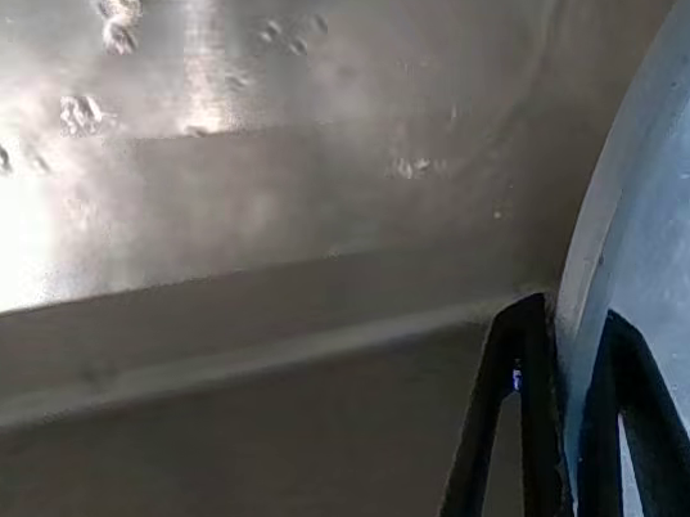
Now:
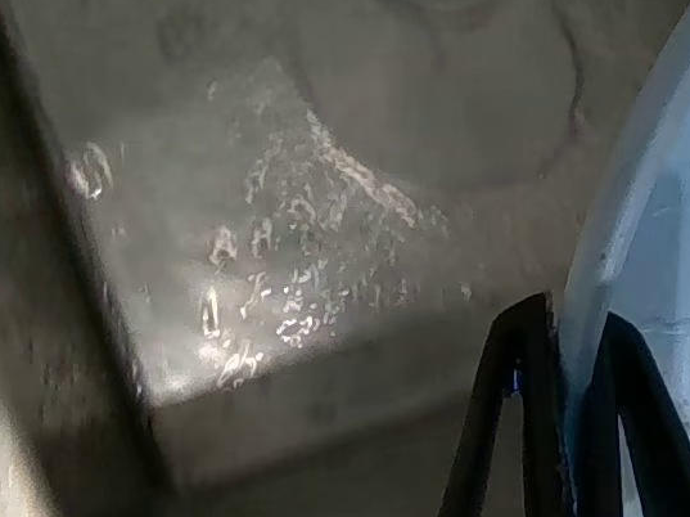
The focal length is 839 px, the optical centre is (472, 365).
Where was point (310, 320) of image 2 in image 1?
[60, 283]
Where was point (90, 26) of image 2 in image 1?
out of view
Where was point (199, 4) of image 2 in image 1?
out of view
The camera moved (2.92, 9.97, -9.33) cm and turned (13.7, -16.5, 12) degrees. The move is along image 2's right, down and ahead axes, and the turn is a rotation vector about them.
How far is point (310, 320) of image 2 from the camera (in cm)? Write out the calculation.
In image 1: (60, 283)
Lens distortion: small
Without the rotation = (60, 283) rotated by (-13.7, 16.5, -12) degrees = (338, 540)
Shift in y = 540 - 320 = 220 px
Pixels from centre = 540 - 365 = 175 px
Depth = (focal length × move down - pixels from centre × move ahead) / shift = (839 × 9.97 - 175 × (-9.33)) / 220 = (8364.83 - (-1632.75)) / 220 = 9997.58 / 220 = 45.4 cm
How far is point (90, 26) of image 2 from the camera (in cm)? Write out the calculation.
In image 1: out of view, so can't triangulate
Estimated depth ≈ 39.6 cm
